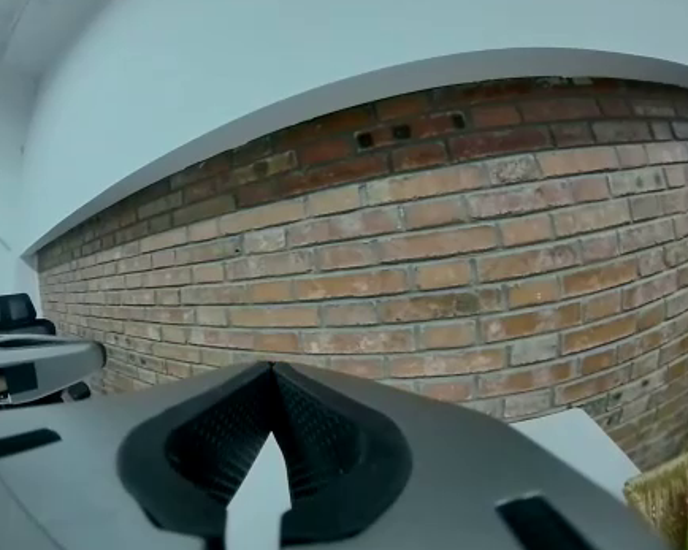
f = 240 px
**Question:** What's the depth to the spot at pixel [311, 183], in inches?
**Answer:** Approximately 19.4 in

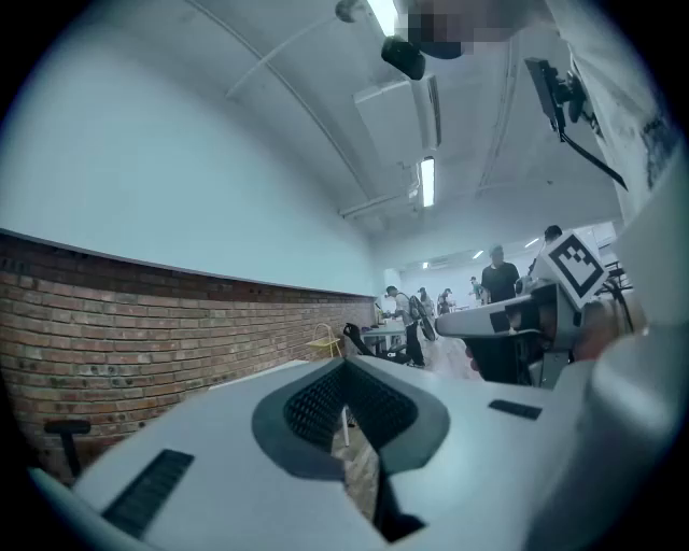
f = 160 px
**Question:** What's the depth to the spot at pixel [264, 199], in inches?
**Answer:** Approximately 48.4 in

